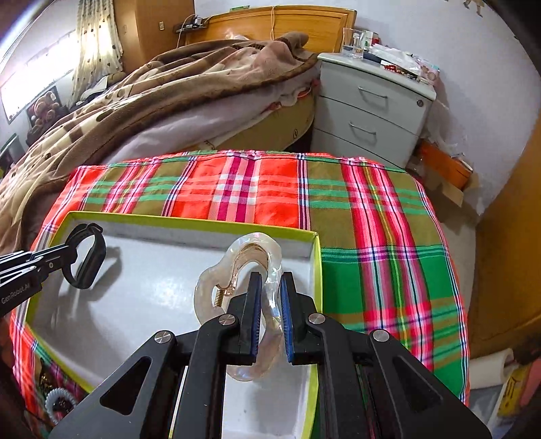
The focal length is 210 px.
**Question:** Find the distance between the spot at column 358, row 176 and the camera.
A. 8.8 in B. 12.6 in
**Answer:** A

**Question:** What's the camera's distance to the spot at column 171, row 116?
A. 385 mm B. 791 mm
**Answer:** A

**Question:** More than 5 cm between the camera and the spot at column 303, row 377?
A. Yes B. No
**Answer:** A

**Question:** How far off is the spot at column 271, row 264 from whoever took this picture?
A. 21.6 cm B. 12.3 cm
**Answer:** B

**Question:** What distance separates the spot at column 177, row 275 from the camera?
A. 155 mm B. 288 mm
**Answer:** A

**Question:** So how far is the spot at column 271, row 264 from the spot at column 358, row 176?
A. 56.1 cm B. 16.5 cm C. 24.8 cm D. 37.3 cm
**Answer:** B

